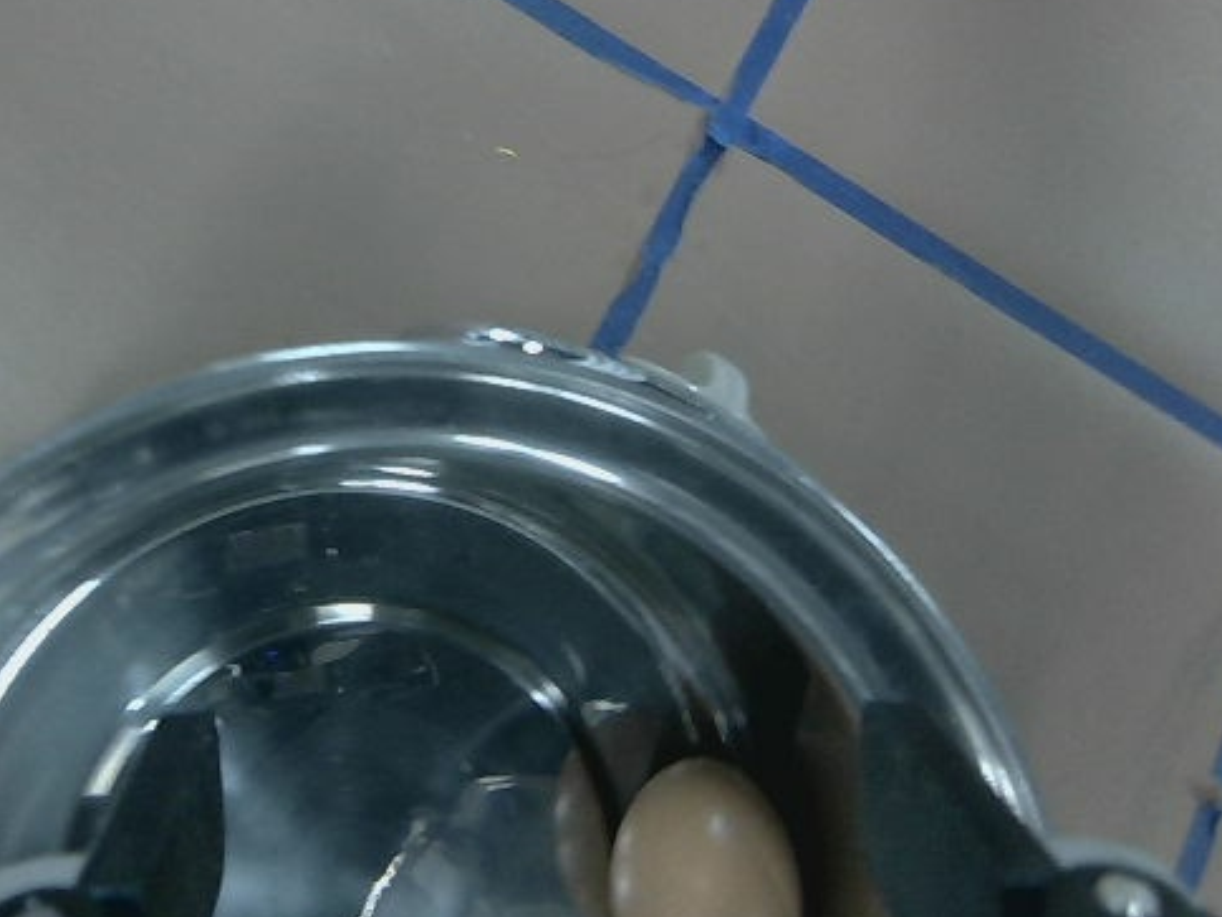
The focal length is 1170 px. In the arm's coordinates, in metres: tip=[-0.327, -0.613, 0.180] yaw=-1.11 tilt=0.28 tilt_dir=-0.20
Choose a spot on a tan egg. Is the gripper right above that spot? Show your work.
Tan egg: pixel (705, 862)
Where the gripper would land: (406, 621)
Error right in the image ≈ 0.062 m
Error up in the image ≈ -0.051 m
Image right, in the arm's axes = (cos(yaw), sin(yaw)) = (cos(-1.11), sin(-1.11)) = (0.445, -0.896)
Image up, in the arm's axes = (-sin(yaw), cos(yaw)) = (0.896, 0.445)
Move = error right · image right + error up · image up = 0.062 · (0.445, -0.896) + (-0.051) · (0.896, 0.445) = (-0.018, -0.078) m
Target = tip + move = (-0.327, -0.613) + (-0.018, -0.078) = (-0.345, -0.691) m
Length of the move = √((-0.018)² + (-0.078)²) = 0.080 m
Lined up (within 0.02 m)? 0.080 ≥ 0.02, so no
